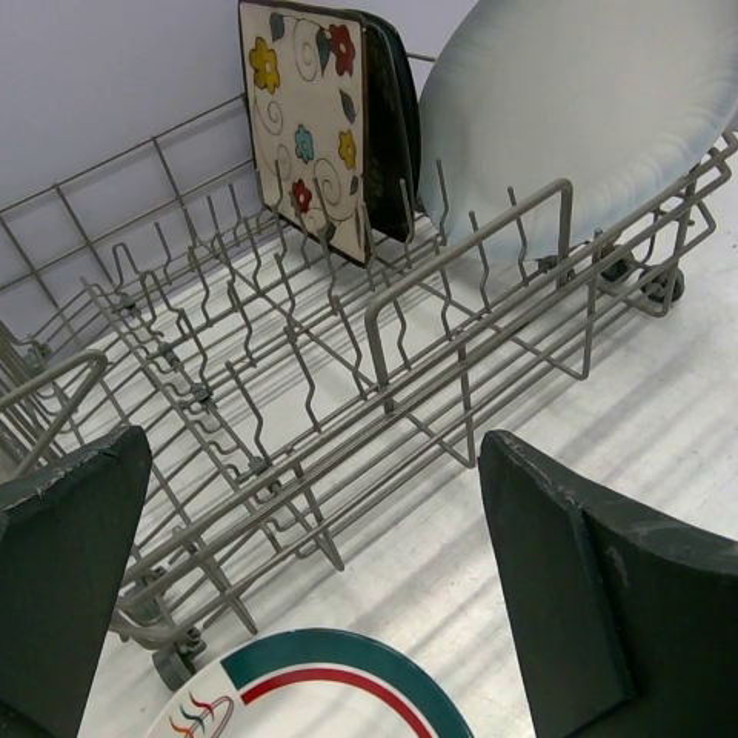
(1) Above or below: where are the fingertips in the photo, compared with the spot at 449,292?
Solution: below
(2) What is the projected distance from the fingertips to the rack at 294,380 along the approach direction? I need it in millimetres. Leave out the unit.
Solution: 252
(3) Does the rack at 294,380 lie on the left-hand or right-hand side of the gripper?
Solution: left
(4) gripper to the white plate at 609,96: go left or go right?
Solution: right
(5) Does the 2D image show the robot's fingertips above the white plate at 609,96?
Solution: no
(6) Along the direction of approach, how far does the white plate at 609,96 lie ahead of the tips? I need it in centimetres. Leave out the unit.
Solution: 32.0
